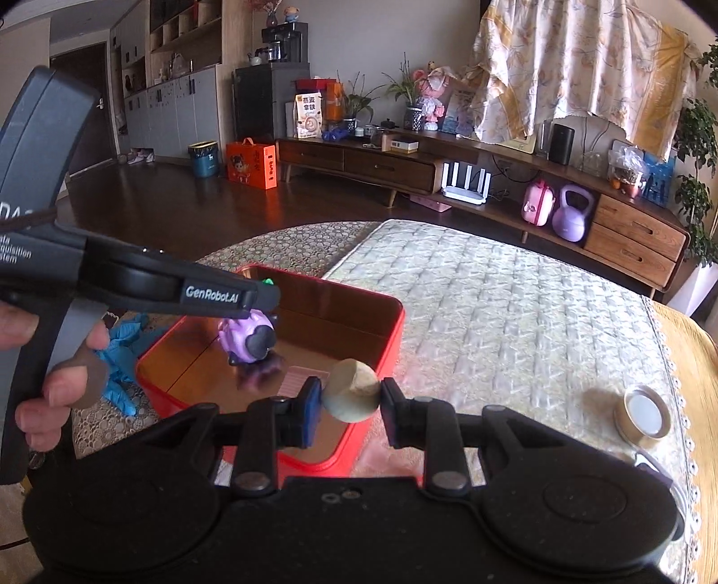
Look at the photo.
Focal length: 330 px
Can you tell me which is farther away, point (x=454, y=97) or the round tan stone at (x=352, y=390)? point (x=454, y=97)
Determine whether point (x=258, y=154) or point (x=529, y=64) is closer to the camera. point (x=529, y=64)
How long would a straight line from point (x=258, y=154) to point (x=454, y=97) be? 1.30 m
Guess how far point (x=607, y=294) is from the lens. 0.44 m
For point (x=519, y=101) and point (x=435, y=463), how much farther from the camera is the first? 1.22 m
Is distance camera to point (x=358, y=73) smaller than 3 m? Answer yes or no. yes
